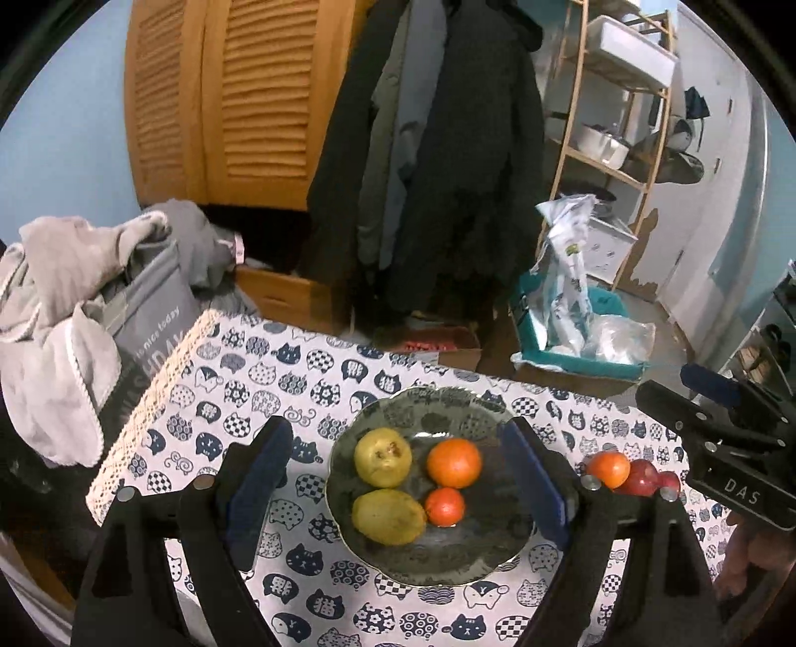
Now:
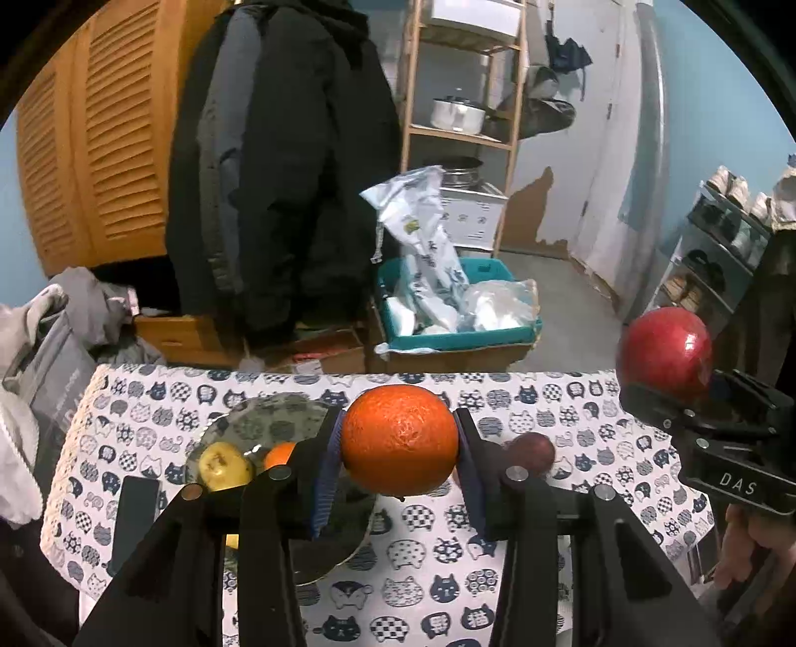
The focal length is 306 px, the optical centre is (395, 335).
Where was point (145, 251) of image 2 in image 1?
[274, 200]
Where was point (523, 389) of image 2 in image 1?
[637, 424]
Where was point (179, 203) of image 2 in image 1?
[337, 160]
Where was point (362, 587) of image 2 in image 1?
[497, 587]
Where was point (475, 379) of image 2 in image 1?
[605, 406]
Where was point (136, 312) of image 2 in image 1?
[240, 261]
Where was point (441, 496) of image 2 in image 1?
hidden
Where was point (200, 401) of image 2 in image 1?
[345, 376]
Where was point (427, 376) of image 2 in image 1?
[570, 395]
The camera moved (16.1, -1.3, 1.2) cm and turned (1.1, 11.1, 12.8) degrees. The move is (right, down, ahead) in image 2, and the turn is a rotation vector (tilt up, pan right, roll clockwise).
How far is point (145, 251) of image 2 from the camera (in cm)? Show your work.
Same point in image 1: (274, 200)
Lens distortion: too large to triangulate
Depth by eye ~ 56.3 cm
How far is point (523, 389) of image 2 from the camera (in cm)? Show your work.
Same point in image 1: (637, 424)
Lens distortion: too large to triangulate
Depth by eye ~ 46.0 cm
